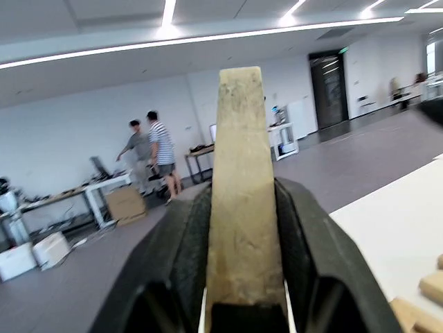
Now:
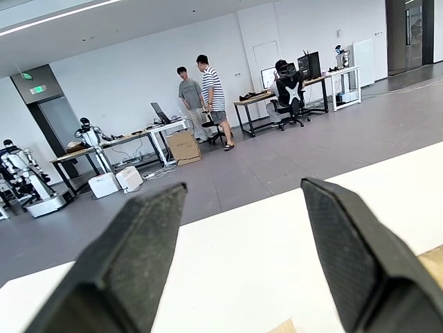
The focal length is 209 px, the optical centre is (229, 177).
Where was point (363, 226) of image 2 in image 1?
on the gripper
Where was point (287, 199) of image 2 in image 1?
hidden
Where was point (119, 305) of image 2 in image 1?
on the gripper
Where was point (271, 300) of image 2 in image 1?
out of view
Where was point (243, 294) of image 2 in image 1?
out of view
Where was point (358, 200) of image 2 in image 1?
on the gripper
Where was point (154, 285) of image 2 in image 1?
on the gripper
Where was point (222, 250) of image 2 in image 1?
out of view
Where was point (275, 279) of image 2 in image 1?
out of view
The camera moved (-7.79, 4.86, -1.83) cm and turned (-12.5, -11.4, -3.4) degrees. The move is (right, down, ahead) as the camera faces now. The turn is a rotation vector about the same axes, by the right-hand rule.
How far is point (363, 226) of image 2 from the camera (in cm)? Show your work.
Same point in image 1: it moves with the camera, so can't triangulate
Depth ≈ 5.9 cm
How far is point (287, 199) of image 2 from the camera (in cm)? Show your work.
Same point in image 1: hidden, so can't triangulate
Depth ≈ 44.4 cm
